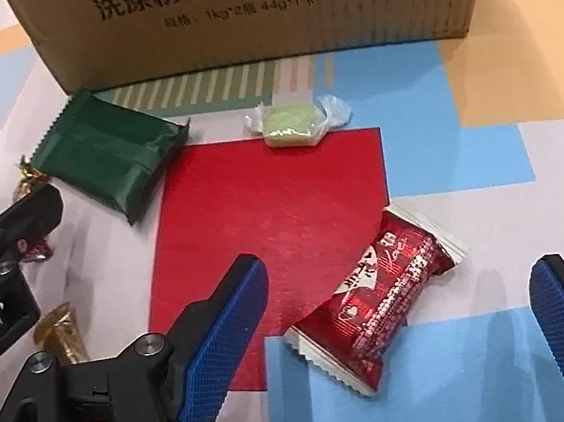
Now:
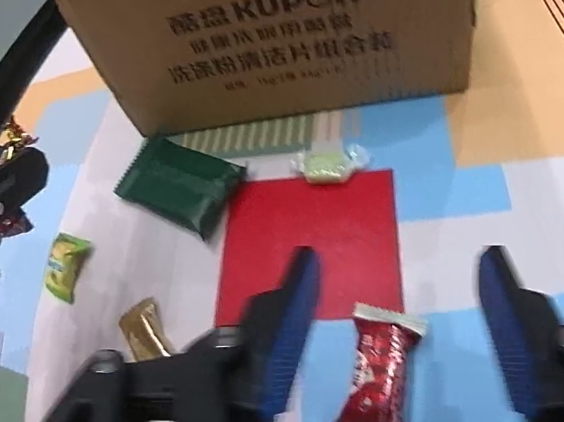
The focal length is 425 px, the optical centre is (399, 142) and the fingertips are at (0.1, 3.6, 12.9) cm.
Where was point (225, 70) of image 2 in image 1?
out of view
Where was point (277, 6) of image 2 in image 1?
out of view
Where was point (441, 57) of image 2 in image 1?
out of view
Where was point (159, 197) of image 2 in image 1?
[79, 168]
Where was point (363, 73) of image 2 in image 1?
[341, 5]
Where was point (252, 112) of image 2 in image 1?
[199, 59]
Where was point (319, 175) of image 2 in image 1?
[282, 136]
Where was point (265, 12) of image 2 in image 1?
out of view
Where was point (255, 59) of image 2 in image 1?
out of view
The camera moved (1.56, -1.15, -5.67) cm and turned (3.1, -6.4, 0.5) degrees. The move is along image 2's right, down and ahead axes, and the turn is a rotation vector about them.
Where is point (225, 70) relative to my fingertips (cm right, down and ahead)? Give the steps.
In image 1: out of view, so can't triangulate
Estimated depth ≈ 23.1 cm
Right of the camera ≈ -10.1 cm
Down from the camera ≈ -4.2 cm
Offset = (right, down, depth) − fingertips = (-10.1, -4.2, 23.1) − (0.1, 3.6, 12.9) = (-10.2, -7.8, 10.2) cm
Between the fingers? no
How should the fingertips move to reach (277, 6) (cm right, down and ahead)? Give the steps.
In image 1: out of view, so can't triangulate
Estimated depth ≈ 20.2 cm
Right of the camera ≈ -6.2 cm
Down from the camera ≈ -6.9 cm
Offset = (right, down, depth) − fingertips = (-6.2, -6.9, 20.2) − (0.1, 3.6, 12.9) = (-6.3, -10.5, 7.3) cm
Between the fingers? no
